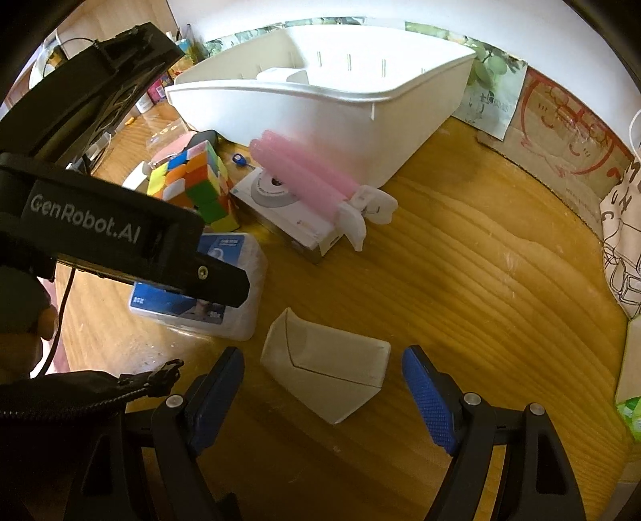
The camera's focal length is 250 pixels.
Operator: quick q: the white wedge at (326, 369) under 15 centimetres from the cam? Answer yes or no.
Robot: yes
Operator: How far does the camera sit from the white bin at (340, 116) (cm)?
Robot: 11.0
Operator: I want to know how far the spot at pixel (359, 307) is from the camera. Give it in cm.
Robot: 14.6
Operator: Now find how far the white wedge at (326, 369) is from the white bin at (340, 116). Give it in cm.
Robot: 12.9
